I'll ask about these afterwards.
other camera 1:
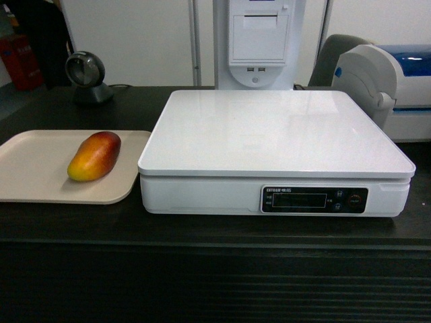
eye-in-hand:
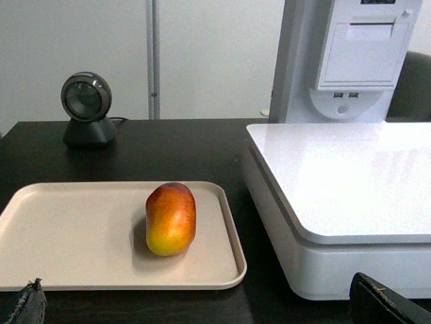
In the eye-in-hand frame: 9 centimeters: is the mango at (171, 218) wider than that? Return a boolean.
False
